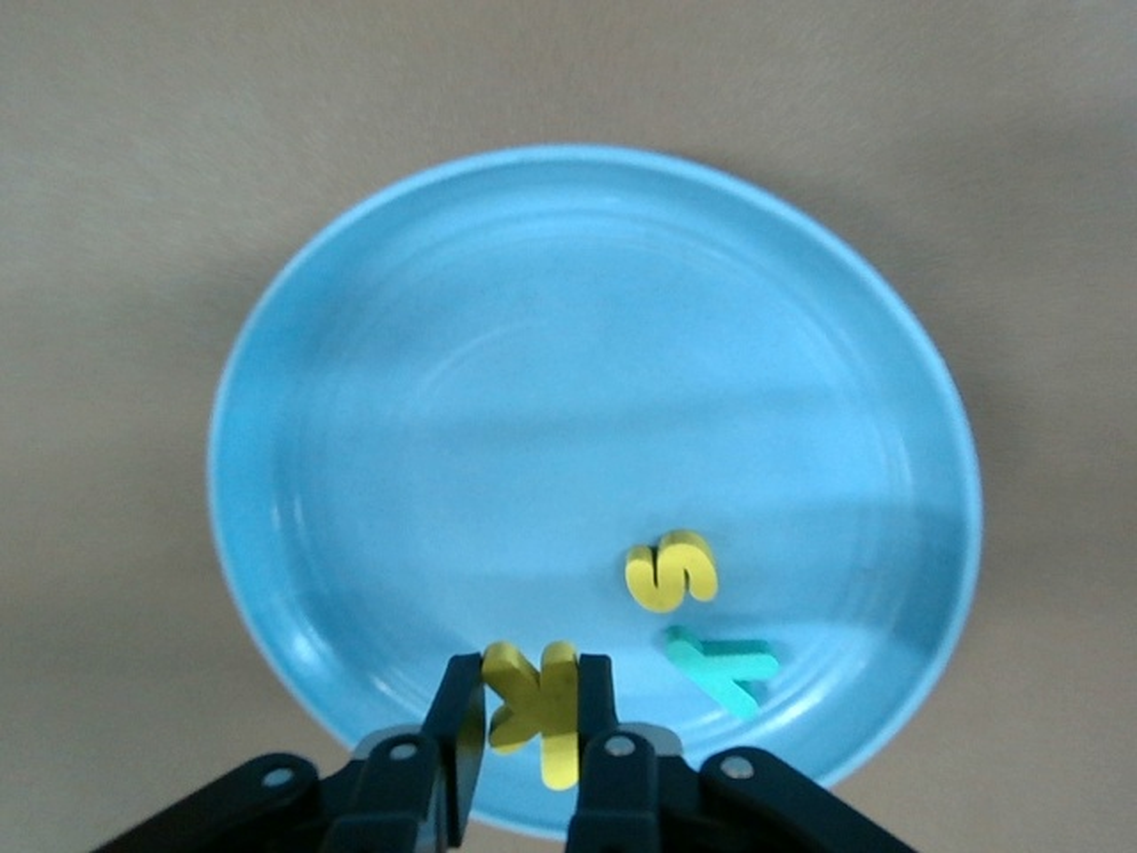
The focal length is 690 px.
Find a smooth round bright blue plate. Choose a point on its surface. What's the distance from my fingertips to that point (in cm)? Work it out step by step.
Where the fingertips would meet: at (530, 694), depth ≈ 16.4 cm
Smooth round bright blue plate: at (535, 356), depth ≈ 17.9 cm
Forward = object depth − fingertip depth = 17.9 − 16.4 = 1.5 cm
Right of the fingertips ≈ 0.0 cm
Down from the fingertips ≈ -8.2 cm
Distance = √(forward² + right² + down²) = √(1.5² + 0.0² + (-8.2)²) = 8.3 cm
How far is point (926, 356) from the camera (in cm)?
15.0
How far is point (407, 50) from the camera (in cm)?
16.3
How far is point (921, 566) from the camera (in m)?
0.174
